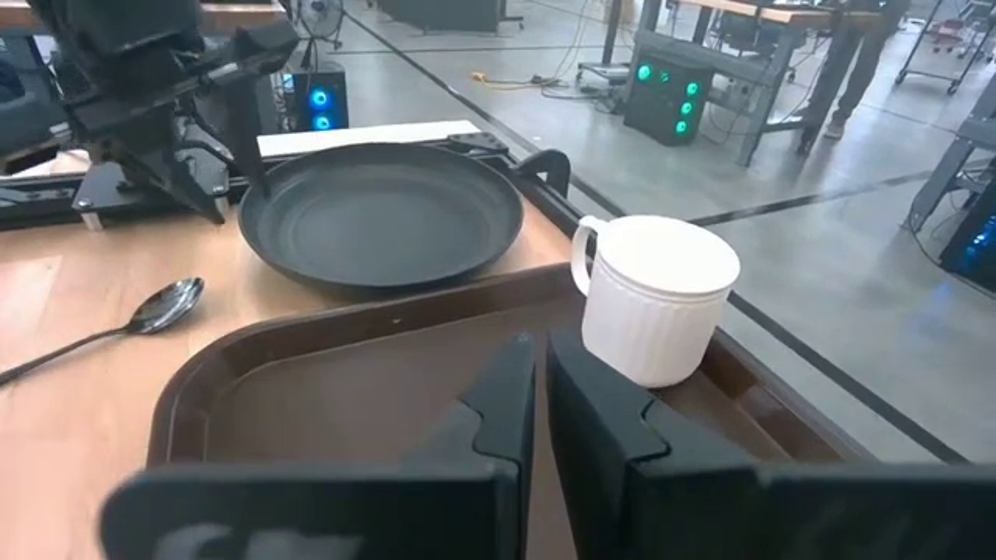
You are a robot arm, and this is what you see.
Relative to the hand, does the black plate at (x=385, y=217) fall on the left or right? left
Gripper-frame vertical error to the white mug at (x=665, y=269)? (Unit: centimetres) down by 4.5 centimetres
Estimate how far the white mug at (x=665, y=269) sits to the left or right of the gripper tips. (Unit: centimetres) right by 8.8 centimetres
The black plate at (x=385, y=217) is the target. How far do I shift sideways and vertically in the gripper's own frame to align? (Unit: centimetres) left by 12.3 centimetres, down by 6.4 centimetres
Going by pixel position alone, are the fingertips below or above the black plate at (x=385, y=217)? below
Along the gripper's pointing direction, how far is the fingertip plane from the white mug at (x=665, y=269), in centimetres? 18.7 centimetres
